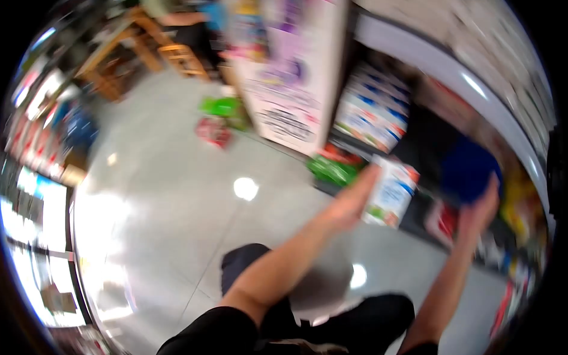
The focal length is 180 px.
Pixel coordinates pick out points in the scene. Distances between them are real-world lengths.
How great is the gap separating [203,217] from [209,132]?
16.03 inches

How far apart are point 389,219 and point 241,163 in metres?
0.727

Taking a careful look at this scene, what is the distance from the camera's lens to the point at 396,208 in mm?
265

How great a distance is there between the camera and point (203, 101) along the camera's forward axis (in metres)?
0.868

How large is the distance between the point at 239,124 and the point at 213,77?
47.3cm

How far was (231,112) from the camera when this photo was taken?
84.4 centimetres

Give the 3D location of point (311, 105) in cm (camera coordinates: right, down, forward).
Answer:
(7.3, -18.8, 45.4)

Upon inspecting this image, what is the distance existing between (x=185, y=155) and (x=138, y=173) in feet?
1.493

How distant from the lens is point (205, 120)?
0.814 meters

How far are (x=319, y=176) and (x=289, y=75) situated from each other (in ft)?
1.241

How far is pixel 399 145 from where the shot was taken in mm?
482

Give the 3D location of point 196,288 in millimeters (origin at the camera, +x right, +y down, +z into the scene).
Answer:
(-423, 544, 704)

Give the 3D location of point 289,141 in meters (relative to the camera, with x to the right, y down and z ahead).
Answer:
(0.023, -0.145, 0.733)

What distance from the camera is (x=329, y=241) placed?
311 millimetres

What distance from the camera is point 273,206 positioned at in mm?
897

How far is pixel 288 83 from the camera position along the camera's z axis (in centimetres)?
41.2

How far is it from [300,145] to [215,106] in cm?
50.2

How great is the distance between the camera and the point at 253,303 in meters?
0.249
